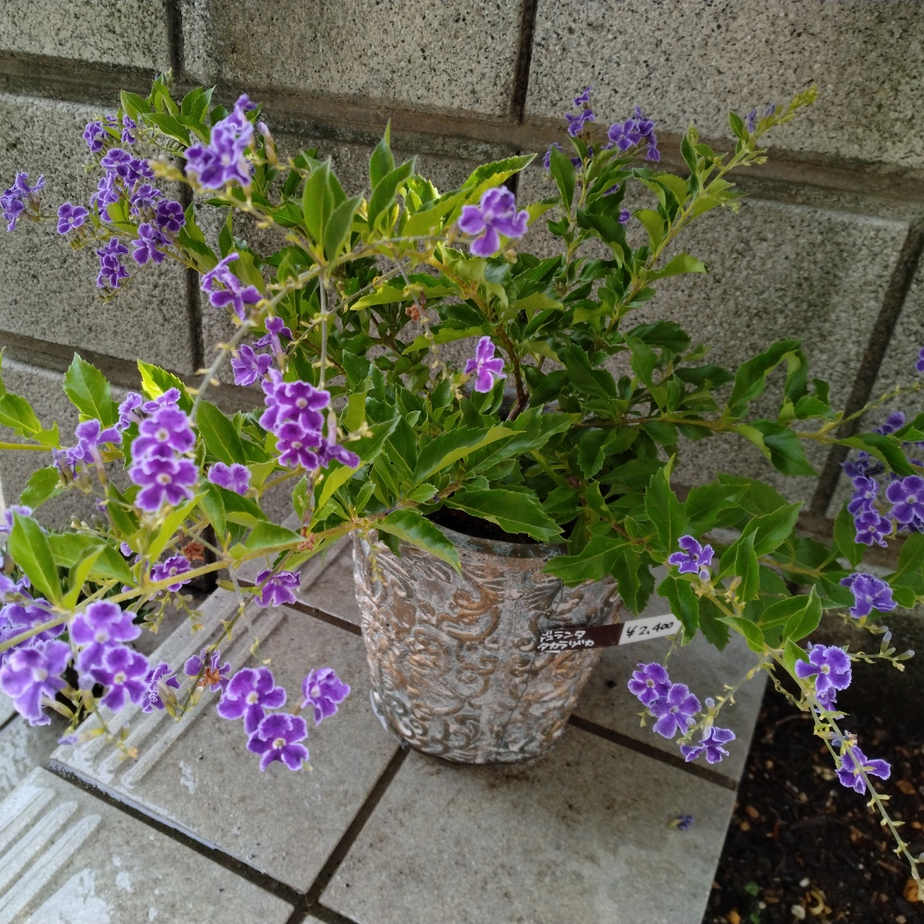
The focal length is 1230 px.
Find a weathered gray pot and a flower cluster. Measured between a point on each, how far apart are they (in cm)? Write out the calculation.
Weathered gray pot: pixel (473, 647), depth ~ 71.9 cm
Flower cluster: pixel (278, 724), depth ~ 54.0 cm
Offset in the image plane ~ 10.3 cm
Depth offset = 71.9 - 54.0 = 17.9 cm
Total distance = sqrt(offset in the image plane**2 + depth offset**2) = sqrt(10.3**2 + 17.9**2) = 20.7 cm
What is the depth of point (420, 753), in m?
0.808
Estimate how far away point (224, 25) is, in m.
0.838
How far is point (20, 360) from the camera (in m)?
1.059
